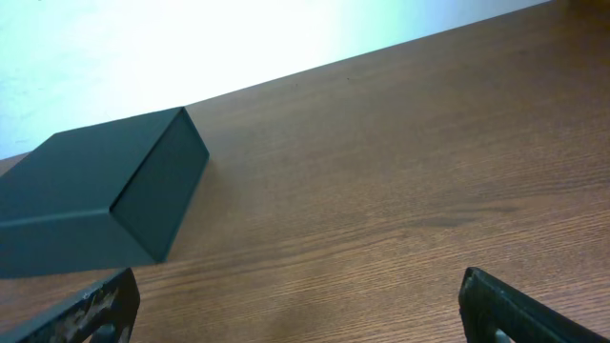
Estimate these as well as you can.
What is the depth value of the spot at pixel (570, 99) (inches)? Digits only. 14
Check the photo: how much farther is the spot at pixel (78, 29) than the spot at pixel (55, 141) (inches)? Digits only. 4
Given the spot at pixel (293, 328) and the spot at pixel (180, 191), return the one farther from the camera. spot at pixel (180, 191)
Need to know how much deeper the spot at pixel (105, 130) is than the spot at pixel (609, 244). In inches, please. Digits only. 6
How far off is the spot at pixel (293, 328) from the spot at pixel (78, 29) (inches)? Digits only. 23
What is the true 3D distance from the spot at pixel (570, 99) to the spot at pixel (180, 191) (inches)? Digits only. 18
